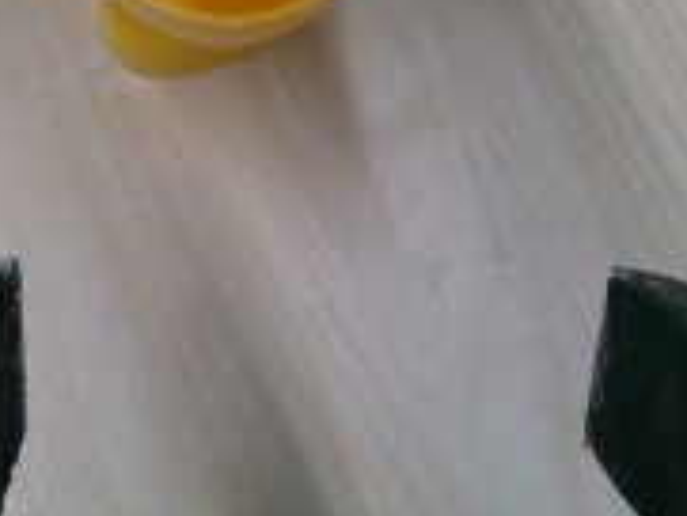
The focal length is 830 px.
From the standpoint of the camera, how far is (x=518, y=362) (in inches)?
7.10

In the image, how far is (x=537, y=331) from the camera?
0.600 feet

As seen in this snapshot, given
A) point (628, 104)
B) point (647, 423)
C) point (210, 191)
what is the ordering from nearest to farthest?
point (647, 423), point (210, 191), point (628, 104)

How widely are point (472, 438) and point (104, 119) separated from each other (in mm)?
103

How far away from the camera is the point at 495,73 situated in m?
0.195

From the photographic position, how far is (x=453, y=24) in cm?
19.6

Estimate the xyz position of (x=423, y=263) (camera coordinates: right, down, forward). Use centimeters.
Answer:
(1.6, 0.1, 18.2)

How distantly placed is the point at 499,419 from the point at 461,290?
2.8 centimetres

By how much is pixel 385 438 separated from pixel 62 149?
92 mm

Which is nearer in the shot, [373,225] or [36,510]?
[36,510]

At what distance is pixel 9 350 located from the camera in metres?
0.089

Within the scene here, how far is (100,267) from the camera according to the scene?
0.553ft

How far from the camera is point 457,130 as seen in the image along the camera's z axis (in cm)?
19.0

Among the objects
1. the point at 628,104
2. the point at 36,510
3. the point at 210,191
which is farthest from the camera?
the point at 628,104

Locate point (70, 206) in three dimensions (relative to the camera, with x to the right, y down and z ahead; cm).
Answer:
(-5.8, -1.1, 17.0)

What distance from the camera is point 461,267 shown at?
0.183 meters

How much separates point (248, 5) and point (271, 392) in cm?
7.9

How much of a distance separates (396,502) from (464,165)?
0.074 m

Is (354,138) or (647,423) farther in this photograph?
(354,138)

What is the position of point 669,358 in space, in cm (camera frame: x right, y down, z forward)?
(3.3, 1.0, 9.0)

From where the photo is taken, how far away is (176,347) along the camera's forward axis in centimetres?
16.8

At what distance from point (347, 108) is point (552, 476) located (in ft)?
0.292

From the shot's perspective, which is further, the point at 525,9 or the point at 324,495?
the point at 525,9
